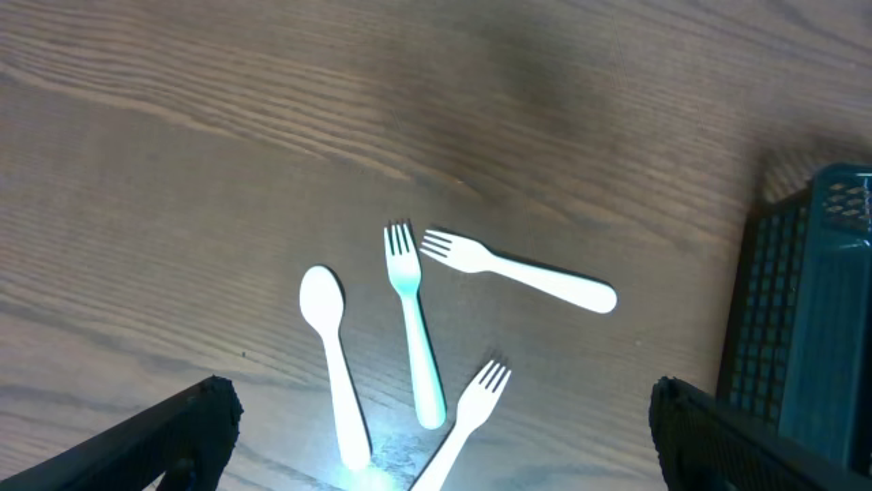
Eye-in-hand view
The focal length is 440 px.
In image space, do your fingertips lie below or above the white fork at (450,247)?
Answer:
Below
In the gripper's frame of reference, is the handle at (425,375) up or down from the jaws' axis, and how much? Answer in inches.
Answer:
Down: 6.7 in
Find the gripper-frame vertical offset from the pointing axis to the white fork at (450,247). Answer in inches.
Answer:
Down: 3.5 in
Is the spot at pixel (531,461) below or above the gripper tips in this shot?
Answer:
Below
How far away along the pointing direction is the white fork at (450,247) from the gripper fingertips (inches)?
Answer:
9.9 in
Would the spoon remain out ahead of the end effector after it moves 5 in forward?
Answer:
Yes
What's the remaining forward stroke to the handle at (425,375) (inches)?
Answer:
7.7 in
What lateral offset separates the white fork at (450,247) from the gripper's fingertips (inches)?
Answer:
Right: 0.3 in
